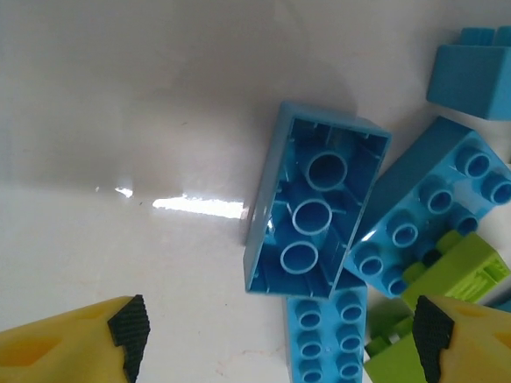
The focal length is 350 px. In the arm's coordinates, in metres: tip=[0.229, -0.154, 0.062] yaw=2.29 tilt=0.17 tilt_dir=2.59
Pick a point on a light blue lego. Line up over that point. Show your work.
Light blue lego: at (326, 329)
Going straight down, the gripper lands at: (264, 253)
Offset right in the image ≈ 0.023 m
Offset up in the image ≈ -0.037 m
Image right, in the arm's axes = (cos(yaw), sin(yaw)) = (cos(2.29), sin(2.29)) = (-0.659, 0.752)
Image up, in the arm's axes = (-sin(yaw), cos(yaw)) = (-0.752, -0.659)
Move = offset right * image right + offset up * image up = 0.023 * (-0.659, 0.752) + (-0.037) * (-0.752, -0.659) = (0.013, 0.042) m
Goal = tip + move = (0.229, -0.154) + (0.013, 0.042) = (0.242, -0.112) m
Length of the move = sqrt(0.013^2 + 0.042^2) = 0.044 m
Lined up before moving (within 0.02 m)? 0.044 >= 0.02, so no
